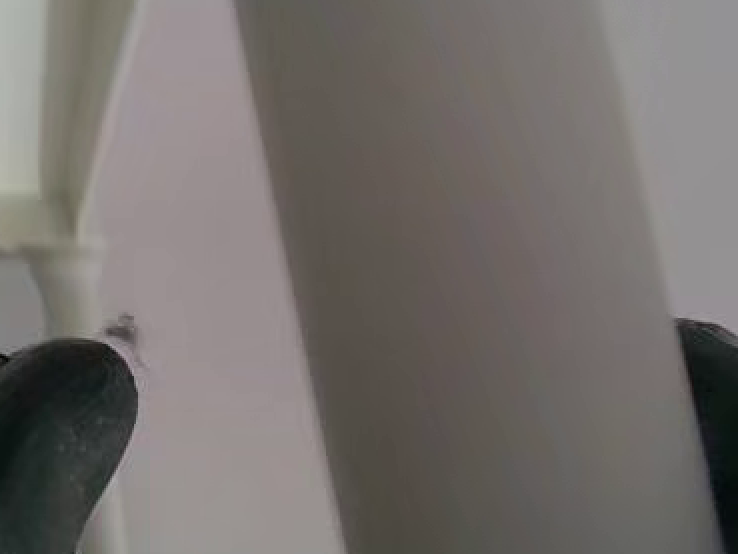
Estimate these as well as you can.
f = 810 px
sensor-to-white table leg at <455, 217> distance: 0.069 meters
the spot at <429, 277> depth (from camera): 0.069 meters
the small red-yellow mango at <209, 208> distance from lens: can't see any small red-yellow mango
